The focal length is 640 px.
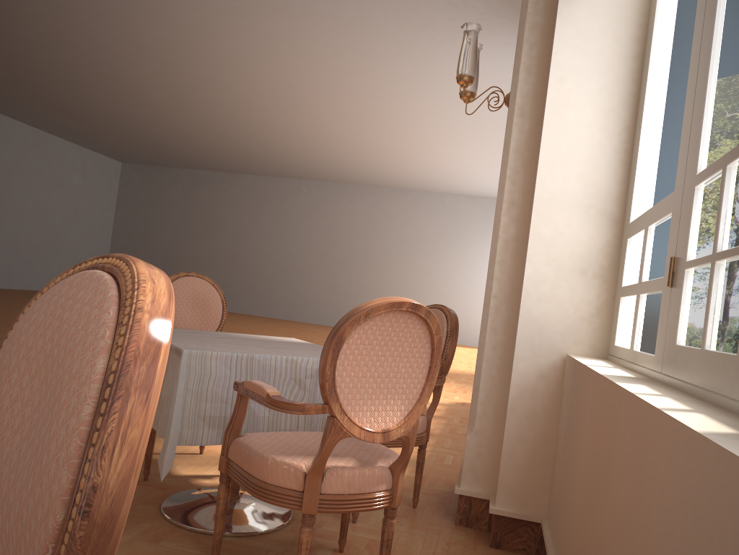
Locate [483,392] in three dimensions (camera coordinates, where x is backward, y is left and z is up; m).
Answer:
(-2.74, -0.49, -0.46)

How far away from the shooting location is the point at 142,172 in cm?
1918

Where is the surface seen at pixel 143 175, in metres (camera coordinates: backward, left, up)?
(-19.17, 6.78, 3.29)

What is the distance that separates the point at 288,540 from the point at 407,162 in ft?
40.9

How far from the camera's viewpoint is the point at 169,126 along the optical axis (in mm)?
13668

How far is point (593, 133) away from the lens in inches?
99.4

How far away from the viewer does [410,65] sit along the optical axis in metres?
8.37

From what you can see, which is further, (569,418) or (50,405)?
(569,418)

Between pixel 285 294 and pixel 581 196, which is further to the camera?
pixel 285 294

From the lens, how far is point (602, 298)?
249 centimetres

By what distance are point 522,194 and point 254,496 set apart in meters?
1.68

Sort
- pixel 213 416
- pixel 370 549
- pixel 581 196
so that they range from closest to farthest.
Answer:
pixel 213 416
pixel 370 549
pixel 581 196

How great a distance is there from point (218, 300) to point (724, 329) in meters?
2.60

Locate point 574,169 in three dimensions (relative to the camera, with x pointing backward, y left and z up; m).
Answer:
(-2.54, -0.81, 0.46)

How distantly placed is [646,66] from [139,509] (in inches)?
101

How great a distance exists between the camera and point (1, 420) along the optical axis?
2.51ft

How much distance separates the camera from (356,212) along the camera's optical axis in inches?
700

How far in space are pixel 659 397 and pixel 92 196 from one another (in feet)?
62.7

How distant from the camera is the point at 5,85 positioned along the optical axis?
476 inches

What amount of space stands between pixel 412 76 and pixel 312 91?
1.92 m

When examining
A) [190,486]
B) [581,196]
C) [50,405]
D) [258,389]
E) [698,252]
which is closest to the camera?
[50,405]

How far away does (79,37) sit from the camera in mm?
8933

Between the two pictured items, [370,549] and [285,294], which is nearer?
[370,549]
